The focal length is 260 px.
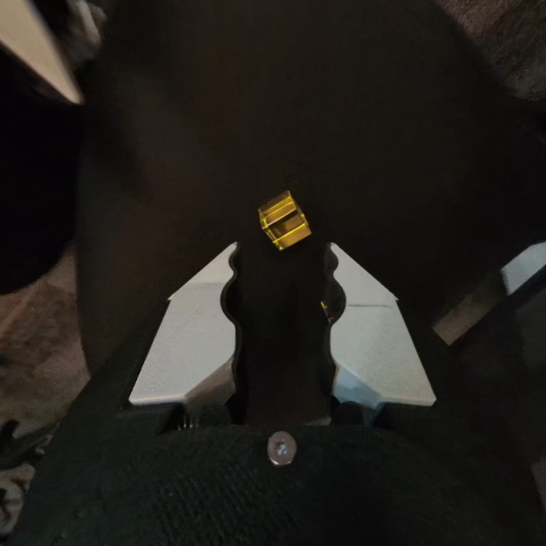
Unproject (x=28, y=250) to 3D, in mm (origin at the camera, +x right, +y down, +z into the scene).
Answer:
(-379, -35, 422)

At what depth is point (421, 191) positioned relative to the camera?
0.633 ft

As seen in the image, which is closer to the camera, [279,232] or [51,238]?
[279,232]

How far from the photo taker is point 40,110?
37.6 cm

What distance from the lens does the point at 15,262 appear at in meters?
0.421

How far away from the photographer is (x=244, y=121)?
149 mm

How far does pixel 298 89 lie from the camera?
0.140 metres

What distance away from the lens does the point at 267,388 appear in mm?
365

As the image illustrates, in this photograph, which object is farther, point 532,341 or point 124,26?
point 532,341

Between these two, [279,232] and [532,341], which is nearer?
[279,232]

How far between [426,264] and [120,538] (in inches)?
11.41

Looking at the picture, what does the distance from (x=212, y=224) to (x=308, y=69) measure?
4.37 inches

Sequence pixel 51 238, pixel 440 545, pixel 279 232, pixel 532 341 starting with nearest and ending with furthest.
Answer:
pixel 440 545 → pixel 279 232 → pixel 532 341 → pixel 51 238

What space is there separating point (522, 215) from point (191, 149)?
0.968ft

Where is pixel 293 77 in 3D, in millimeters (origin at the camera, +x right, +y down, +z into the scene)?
(12, -105, 137)

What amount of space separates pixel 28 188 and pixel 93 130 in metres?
0.325

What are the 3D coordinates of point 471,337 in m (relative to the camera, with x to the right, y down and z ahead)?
(0.301, 0.096, 0.376)

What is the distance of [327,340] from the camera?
77 millimetres

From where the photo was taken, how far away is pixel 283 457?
0.054m

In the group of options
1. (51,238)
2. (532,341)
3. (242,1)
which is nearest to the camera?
(242,1)

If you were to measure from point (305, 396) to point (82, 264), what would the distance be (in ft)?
1.124

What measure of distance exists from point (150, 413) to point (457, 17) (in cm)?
79.6

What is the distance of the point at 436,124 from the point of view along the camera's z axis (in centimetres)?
15.9
